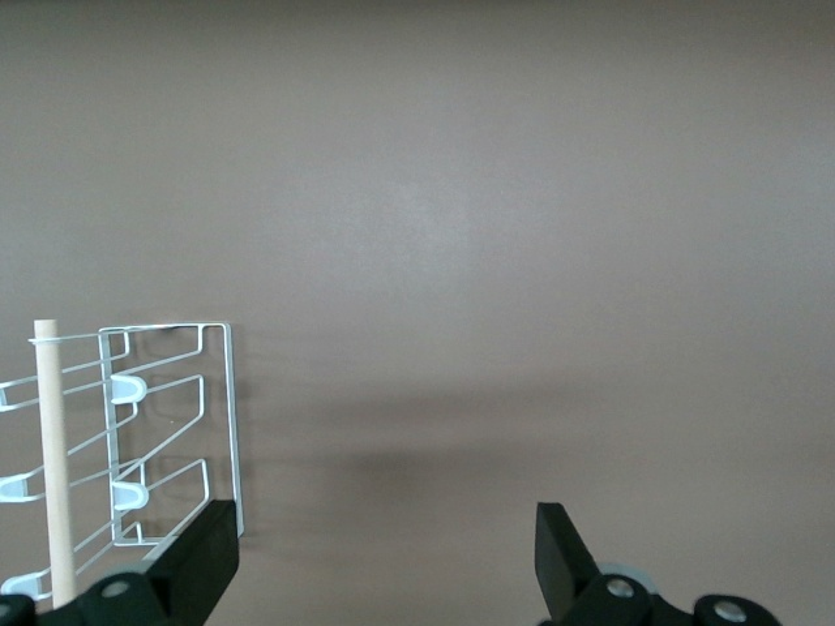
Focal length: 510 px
Measured against the claw, the rack at [171, 432] lies left.
Depth-wise, along the approach, the rack at [171, 432] lies in front of the fingers by 34.9 cm.
